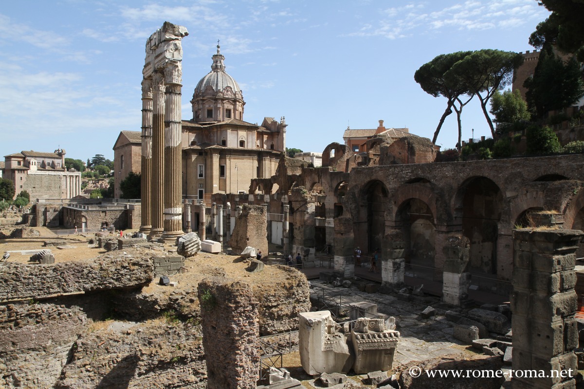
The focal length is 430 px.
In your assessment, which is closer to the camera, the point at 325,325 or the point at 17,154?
the point at 325,325

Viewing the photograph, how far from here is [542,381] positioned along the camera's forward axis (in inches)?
266

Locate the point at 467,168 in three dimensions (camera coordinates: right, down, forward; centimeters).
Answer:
(604, -89, 1462)

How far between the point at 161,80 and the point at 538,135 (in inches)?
677

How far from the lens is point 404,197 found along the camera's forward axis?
16.2 m

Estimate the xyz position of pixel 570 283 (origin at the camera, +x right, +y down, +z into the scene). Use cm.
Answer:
(472, 150, 721)

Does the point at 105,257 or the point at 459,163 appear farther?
the point at 459,163

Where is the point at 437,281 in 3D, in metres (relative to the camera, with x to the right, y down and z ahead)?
(5.44, 3.26, 15.91)

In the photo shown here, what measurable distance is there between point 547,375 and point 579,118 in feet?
64.7

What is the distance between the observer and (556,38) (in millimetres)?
29281

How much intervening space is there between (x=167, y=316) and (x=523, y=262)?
639 cm

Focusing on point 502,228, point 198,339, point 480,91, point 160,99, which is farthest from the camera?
point 480,91

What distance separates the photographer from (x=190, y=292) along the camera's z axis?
26.7 ft

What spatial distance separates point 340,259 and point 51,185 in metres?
66.1

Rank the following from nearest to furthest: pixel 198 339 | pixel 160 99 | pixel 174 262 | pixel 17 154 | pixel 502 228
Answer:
pixel 198 339, pixel 174 262, pixel 502 228, pixel 160 99, pixel 17 154

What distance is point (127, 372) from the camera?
716 cm

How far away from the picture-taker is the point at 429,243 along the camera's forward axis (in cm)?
1933

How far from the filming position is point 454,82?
30734 millimetres

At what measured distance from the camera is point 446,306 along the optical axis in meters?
13.1

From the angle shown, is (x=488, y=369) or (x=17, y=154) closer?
(x=488, y=369)

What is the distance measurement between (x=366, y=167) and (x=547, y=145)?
8.98 m

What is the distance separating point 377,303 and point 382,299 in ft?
1.83

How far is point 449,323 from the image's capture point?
11867 mm
